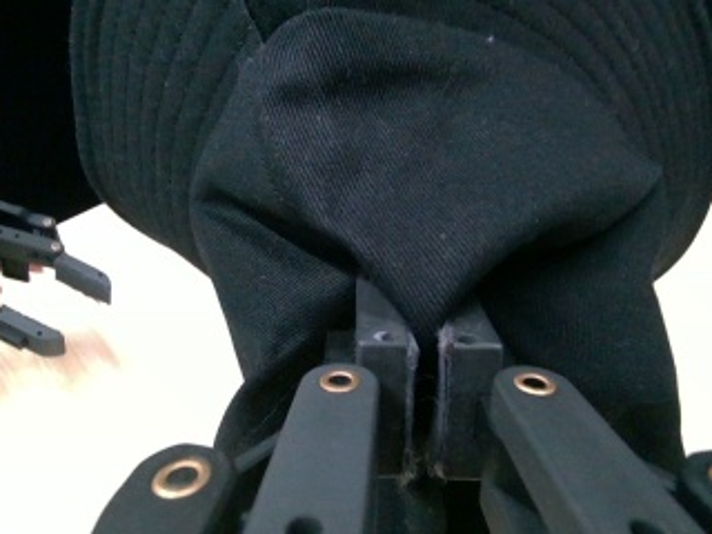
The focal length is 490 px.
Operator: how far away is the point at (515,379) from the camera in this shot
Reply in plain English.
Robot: The estimated depth of the point at (515,379) from the camera is 70 millimetres.
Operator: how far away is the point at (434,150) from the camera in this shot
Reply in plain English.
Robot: The estimated depth of the point at (434,150) from the camera is 84 millimetres.
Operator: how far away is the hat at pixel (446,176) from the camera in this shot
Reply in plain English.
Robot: The estimated depth of the hat at pixel (446,176) from the camera is 84 millimetres.
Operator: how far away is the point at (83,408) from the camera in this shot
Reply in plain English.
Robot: The estimated depth of the point at (83,408) from the camera is 359 millimetres.
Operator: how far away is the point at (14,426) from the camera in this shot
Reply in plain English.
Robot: The estimated depth of the point at (14,426) from the camera is 357 millimetres.
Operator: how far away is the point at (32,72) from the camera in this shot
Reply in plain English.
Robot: The estimated depth of the point at (32,72) from the camera is 1040 millimetres.
